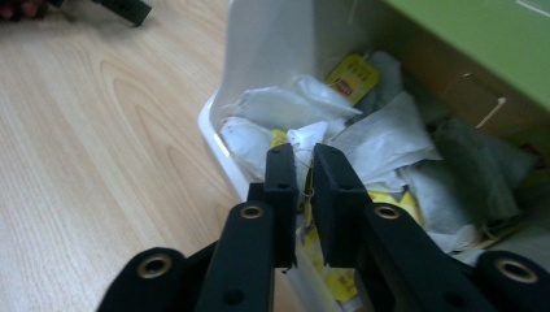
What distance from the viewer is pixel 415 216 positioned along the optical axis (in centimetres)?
13.8

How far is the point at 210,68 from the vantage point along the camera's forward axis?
0.262m

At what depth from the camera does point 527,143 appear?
0.152m

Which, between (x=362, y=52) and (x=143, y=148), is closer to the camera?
(x=362, y=52)

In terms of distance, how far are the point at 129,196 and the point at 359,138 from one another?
0.477 ft

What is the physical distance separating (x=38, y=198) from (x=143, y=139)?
2.78 inches

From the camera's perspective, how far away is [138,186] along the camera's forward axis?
18.4 centimetres

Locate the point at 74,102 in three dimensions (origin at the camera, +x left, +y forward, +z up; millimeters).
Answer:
(156, 219, 42)

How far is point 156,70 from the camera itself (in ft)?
0.825

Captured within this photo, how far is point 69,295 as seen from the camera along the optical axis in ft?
0.473

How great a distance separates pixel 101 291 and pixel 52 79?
182 mm

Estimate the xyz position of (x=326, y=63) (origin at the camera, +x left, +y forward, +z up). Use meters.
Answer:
(-0.032, 0.173, 0.057)

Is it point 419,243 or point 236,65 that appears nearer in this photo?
point 419,243

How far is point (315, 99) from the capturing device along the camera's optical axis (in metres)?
0.152

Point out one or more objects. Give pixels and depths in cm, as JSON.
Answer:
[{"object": "white tea bag", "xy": [308, 138], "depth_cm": 13.3}]

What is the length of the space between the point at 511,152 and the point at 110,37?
33.1 cm

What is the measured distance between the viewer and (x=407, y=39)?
0.168 m

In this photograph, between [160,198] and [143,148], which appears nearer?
[160,198]
